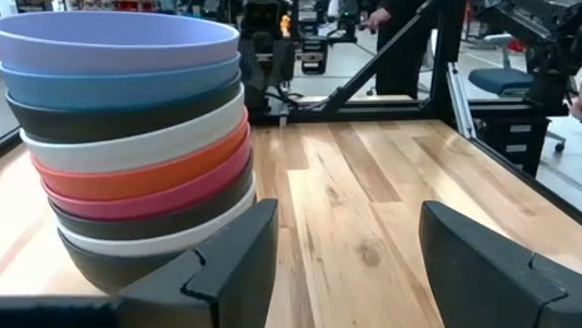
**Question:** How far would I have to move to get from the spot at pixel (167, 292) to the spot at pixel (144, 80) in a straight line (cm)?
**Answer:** approximately 18.5 centimeters

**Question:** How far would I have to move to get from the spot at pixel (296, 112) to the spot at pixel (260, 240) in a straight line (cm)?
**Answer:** approximately 68.6 centimeters

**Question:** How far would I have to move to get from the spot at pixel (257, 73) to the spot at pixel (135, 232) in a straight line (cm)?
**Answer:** approximately 37.5 centimeters

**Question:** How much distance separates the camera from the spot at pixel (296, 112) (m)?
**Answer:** approximately 0.762 meters

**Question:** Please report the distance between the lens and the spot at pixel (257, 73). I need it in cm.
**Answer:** approximately 58.8 centimeters

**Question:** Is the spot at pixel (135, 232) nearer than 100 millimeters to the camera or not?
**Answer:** nope

